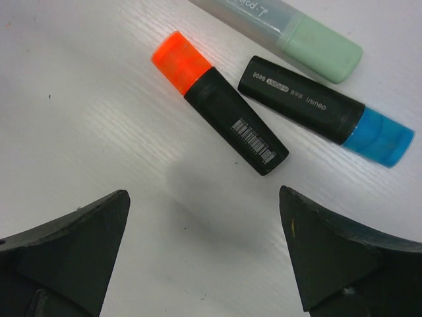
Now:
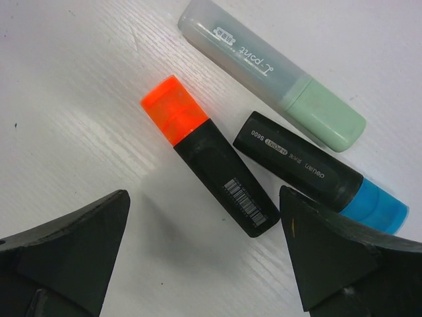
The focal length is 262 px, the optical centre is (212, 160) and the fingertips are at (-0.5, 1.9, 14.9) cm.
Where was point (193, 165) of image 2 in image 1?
[201, 110]
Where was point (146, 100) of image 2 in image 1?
[155, 56]
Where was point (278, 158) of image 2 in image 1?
[280, 95]
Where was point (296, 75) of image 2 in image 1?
[289, 14]
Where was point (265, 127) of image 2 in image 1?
[265, 68]
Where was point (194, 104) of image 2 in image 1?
[198, 54]
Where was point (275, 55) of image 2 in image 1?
out of view
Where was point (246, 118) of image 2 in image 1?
[248, 62]
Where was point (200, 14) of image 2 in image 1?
out of view
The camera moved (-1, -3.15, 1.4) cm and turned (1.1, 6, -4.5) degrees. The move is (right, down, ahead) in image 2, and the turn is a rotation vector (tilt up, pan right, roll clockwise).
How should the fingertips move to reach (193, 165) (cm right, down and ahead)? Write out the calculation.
Match in image 1: (201, 110)
Lens distortion: small
Corrected for the turn = (201, 110) rotated by (-1.1, -6, 4.5) degrees = (177, 113)
Disparity in y = 113 − 165 = -52 px
Pixels from centre = 113 − 160 = -47 px
Depth = (focal length × move down − pixels from centre × move ahead) ÷ disparity = (262 × (-3.15) − (-47) × 1.4) ÷ (-52) = (-825.3 − (-65.8)) ÷ (-52) = -759.5 ÷ (-52) = 14.6 cm
Right of the camera = (x − centre x) × depth ÷ focal length = (193 − 212) × 14.6 ÷ 262 = -1.1 cm
Down from the camera = (y − centre y) × depth ÷ focal length = (165 − 160) × 14.6 ÷ 262 = 0.3 cm
From the fingertips = (right, down, depth) − fingertips = (-1.1, 0.3, 14.6) − (-0.5, 1.9, 14.9) = (-0.6, -1.6, -0.3) cm
Would closing now pinch that exact spot? maybe
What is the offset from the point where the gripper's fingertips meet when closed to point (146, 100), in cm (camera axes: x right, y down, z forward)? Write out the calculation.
Match in image 1: (155, 56)
Lens distortion: small
Corrected for the turn = (155, 56) rotated by (-1.1, -6, 4.5) degrees = (135, 54)
Disparity in y = 54 − 100 = -46 px
Pixels from centre = 54 − 160 = -106 px
Depth = (focal length × move down − pixels from centre × move ahead) ÷ disparity = (262 × (-3.15) − (-106) × 1.4) ÷ (-46) = (-825.3 − (-148.4)) ÷ (-46) = -676.9 ÷ (-46) = 14.7 cm
Right of the camera = (x − centre x) × depth ÷ focal length = (146 − 212) × 14.7 ÷ 262 = -3.7 cm
Down from the camera = (y − centre y) × depth ÷ focal length = (100 − 160) × 14.7 ÷ 262 = -3.4 cm
From the fingertips = (right, down, depth) − fingertips = (-3.7, -3.4, 14.7) − (-0.5, 1.9, 14.9) = (-3.2, -5.3, -0.2) cm
Would closing now pinch that exact spot? no
